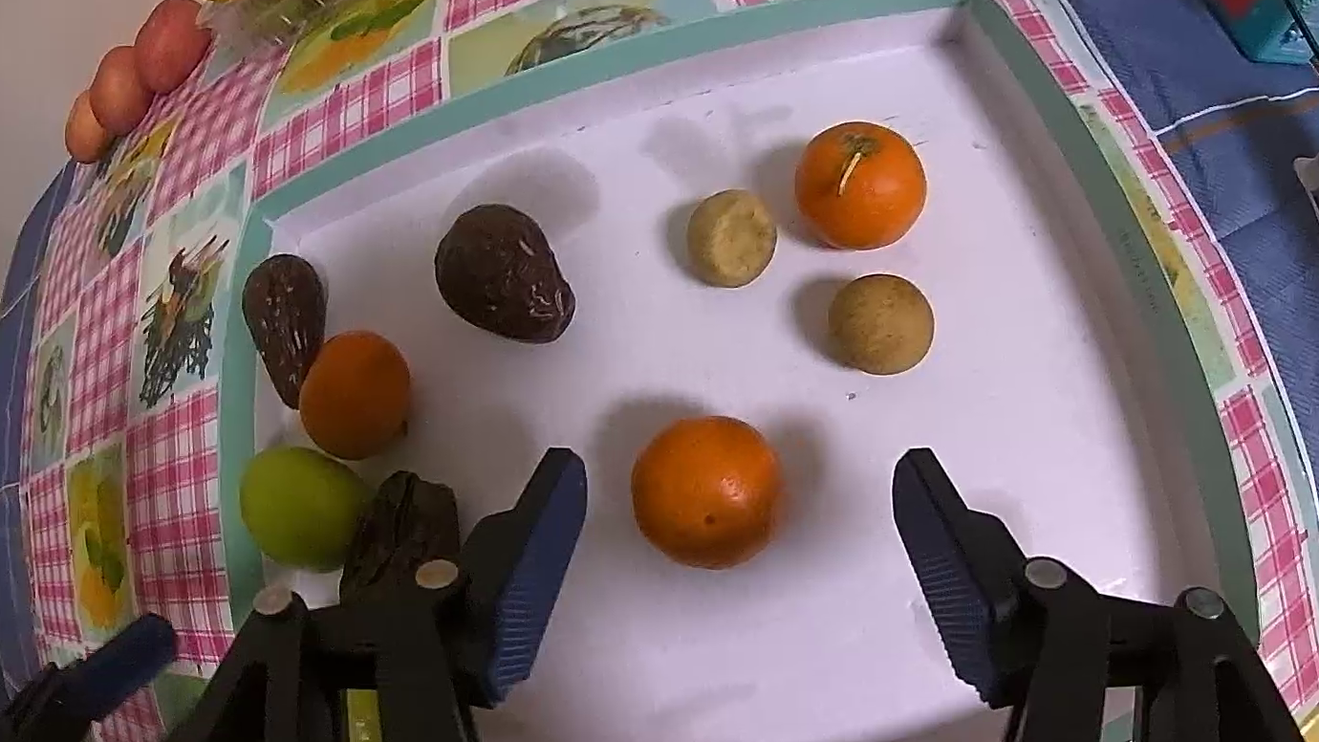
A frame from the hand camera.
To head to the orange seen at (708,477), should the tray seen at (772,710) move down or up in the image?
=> up
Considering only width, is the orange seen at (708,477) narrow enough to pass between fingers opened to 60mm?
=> yep
